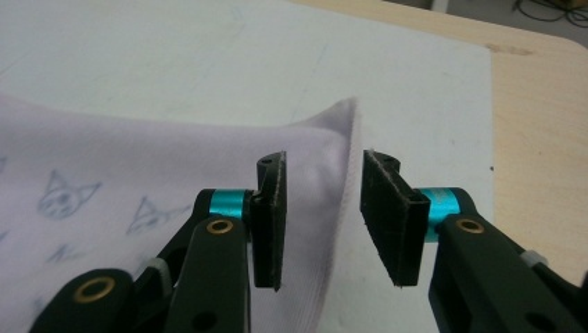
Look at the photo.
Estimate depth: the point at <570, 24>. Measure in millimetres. 1342mm
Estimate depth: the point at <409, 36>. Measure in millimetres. 249mm
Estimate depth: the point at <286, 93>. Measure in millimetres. 206mm
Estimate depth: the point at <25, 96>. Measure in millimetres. 197mm
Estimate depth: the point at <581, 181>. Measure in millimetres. 199mm
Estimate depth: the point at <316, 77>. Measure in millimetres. 216mm
